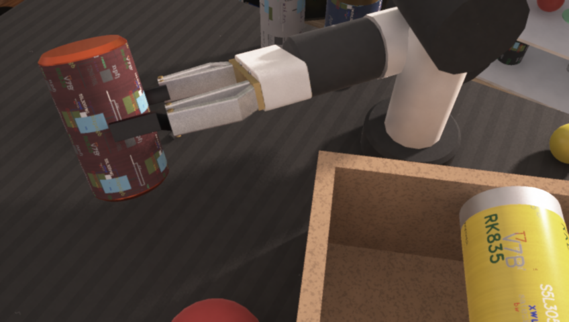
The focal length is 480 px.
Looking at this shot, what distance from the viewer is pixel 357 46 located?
40.3cm

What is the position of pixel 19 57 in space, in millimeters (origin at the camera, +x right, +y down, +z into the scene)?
(-338, -132, 610)

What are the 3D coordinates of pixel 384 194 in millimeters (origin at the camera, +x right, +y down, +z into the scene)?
(79, 26, 376)

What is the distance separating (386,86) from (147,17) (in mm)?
343

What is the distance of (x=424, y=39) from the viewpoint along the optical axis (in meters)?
0.366

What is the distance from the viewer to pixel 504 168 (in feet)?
1.675

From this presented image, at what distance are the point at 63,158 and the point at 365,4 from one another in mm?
365

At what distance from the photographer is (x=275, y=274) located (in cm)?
43.2

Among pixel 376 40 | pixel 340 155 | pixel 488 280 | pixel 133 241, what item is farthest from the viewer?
pixel 133 241

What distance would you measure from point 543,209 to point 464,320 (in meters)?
0.139

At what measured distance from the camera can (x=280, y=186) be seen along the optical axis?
49.2cm

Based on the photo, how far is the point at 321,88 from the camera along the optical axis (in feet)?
1.349

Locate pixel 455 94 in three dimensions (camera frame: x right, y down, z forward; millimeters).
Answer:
(154, -60, 433)

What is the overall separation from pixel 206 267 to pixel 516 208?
26.3cm

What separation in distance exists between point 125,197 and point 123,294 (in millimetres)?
95

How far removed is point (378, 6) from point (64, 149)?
14.95 inches

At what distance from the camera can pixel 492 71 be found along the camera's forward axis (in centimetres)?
153.7

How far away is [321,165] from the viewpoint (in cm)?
35.8

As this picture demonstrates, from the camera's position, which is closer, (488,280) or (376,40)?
(488,280)

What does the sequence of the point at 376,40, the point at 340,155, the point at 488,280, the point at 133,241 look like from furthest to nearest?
the point at 133,241
the point at 376,40
the point at 340,155
the point at 488,280

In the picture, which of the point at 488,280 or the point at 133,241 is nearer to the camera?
the point at 488,280

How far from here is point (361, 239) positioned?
43.5 cm
